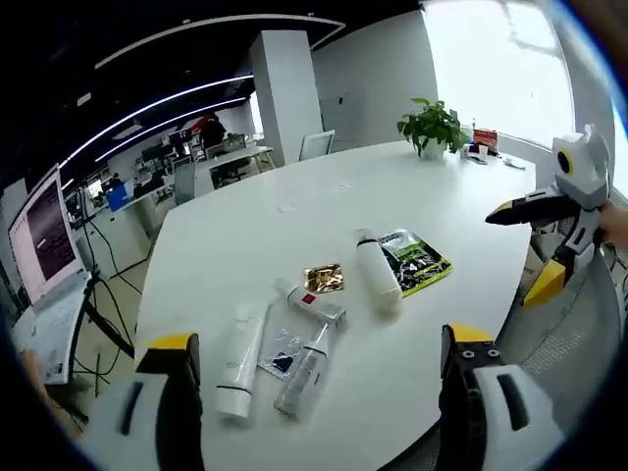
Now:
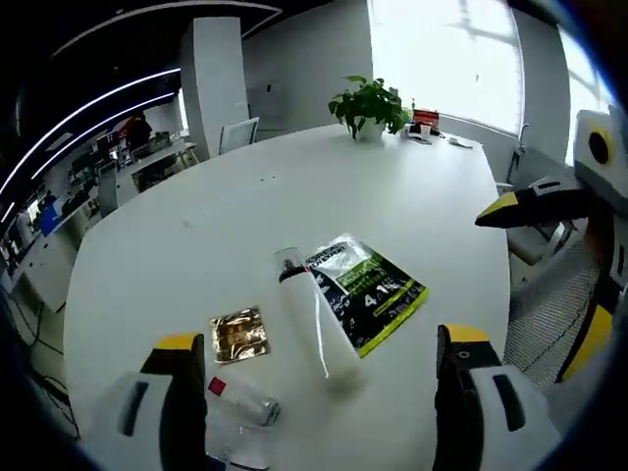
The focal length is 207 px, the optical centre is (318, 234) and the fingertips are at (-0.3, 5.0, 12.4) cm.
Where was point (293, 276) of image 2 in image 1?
[367, 243]
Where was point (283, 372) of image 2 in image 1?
[350, 301]
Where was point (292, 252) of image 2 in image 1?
[366, 232]
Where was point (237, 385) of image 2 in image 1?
[321, 300]
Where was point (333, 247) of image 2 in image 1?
[393, 234]
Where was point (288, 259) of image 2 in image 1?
[363, 235]
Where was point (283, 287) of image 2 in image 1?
[359, 249]
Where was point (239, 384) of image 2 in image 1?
[322, 300]
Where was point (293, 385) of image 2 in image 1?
[356, 309]
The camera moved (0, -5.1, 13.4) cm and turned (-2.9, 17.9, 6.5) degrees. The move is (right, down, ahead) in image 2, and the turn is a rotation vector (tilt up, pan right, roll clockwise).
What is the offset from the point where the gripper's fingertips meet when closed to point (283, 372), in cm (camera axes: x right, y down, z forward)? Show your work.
Same point in image 1: (350, 301)
Lens distortion: too large to triangulate
Depth by eye ≈ 16.5 cm
Right of the camera ≈ -3.4 cm
Down from the camera ≈ 13.3 cm
Offset = (right, down, depth) - fingertips = (-3.4, 13.3, 16.5) - (-0.3, 5.0, 12.4) = (-3.1, 8.3, 4.1) cm
If I closed now, would that point be between the fingertips? no
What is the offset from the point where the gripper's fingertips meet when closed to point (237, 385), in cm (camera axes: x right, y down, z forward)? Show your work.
Same point in image 1: (321, 300)
Lens distortion: too large to triangulate
Depth by eye ≈ 13.2 cm
Right of the camera ≈ -6.9 cm
Down from the camera ≈ 12.8 cm
Offset = (right, down, depth) - fingertips = (-6.9, 12.8, 13.2) - (-0.3, 5.0, 12.4) = (-6.6, 7.8, 0.8) cm
If I closed now, would that point be between the fingertips? no
